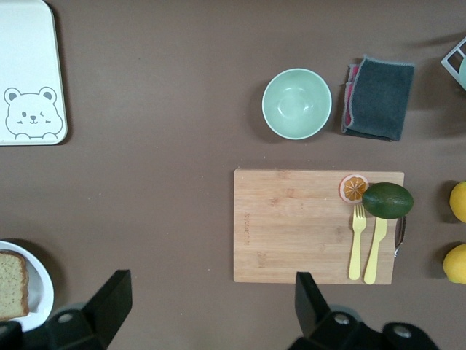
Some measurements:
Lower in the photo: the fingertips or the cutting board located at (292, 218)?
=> The fingertips.
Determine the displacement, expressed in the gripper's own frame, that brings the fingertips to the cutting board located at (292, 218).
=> 5.1 in right, 2.8 in down, 15.5 in forward.
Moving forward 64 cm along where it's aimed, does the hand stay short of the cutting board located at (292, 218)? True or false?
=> False.
